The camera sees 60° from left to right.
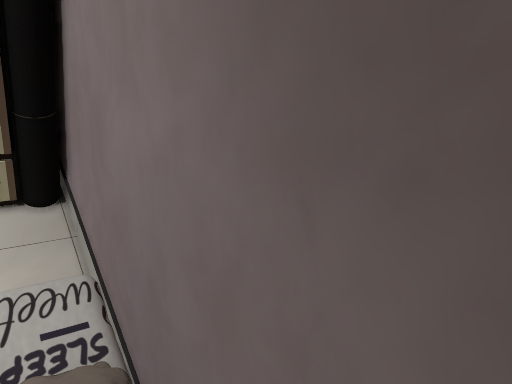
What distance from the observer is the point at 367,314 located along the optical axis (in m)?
0.385

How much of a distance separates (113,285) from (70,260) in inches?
15.55

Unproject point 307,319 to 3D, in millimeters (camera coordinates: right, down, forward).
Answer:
(54, 133, 464)

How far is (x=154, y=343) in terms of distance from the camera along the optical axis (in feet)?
3.233

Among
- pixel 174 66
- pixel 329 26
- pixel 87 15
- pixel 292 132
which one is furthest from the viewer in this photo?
pixel 87 15

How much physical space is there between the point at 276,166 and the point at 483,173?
233 mm

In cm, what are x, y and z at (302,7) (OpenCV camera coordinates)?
(4.2, -16.8, 40.6)

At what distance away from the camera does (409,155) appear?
325 millimetres

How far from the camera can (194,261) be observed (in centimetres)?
71.6

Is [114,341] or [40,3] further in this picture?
[40,3]

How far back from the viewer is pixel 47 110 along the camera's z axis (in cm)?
156.9

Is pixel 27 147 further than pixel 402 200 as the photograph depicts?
Yes

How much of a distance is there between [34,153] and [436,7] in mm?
1630

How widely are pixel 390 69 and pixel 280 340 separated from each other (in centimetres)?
33.0

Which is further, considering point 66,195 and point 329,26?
point 66,195

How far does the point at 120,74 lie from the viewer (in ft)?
3.086

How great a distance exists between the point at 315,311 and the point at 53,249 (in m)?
1.409

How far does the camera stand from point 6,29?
1390mm

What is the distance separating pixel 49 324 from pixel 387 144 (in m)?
1.146

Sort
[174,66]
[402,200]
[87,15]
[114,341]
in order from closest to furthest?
[402,200]
[174,66]
[87,15]
[114,341]

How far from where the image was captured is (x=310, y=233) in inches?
17.33

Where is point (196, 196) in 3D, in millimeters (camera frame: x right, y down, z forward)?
(-90, 7, 675)

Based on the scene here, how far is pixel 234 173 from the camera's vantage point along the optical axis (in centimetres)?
56.0
